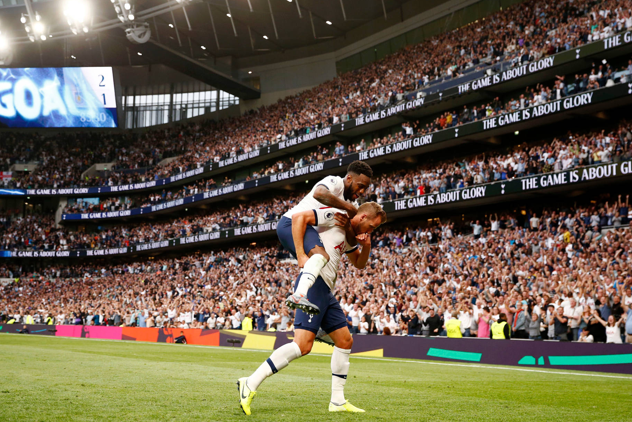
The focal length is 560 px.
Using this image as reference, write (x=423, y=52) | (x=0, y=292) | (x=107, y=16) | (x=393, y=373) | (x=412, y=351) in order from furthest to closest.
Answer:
1. (x=0, y=292)
2. (x=107, y=16)
3. (x=423, y=52)
4. (x=412, y=351)
5. (x=393, y=373)

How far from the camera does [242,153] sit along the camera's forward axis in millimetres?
46833

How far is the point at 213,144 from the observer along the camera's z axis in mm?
53499

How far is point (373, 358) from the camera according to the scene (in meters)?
17.1

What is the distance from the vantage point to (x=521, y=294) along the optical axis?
1783 cm

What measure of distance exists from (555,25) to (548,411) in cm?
2759

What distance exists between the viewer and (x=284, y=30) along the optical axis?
4899cm

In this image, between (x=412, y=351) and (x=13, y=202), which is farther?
(x=13, y=202)

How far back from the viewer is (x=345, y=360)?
542 cm

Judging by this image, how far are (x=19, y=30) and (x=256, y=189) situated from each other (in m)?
26.3

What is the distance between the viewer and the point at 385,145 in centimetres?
3436

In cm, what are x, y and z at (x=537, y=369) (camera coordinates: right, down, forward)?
(529, 378, 1322)

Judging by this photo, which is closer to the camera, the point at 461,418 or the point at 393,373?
the point at 461,418

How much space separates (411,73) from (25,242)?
145 ft

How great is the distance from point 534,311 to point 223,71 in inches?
1777

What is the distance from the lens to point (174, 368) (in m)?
10.9

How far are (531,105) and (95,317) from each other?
29.8 m

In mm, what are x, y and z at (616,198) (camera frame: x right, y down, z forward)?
(13863, -581, 25618)

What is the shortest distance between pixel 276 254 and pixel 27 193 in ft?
113

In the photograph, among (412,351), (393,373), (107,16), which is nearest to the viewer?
(393,373)

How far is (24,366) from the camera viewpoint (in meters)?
9.91

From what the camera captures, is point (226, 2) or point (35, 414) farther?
point (226, 2)

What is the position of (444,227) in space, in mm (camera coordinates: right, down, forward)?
(6694, 872, 28938)
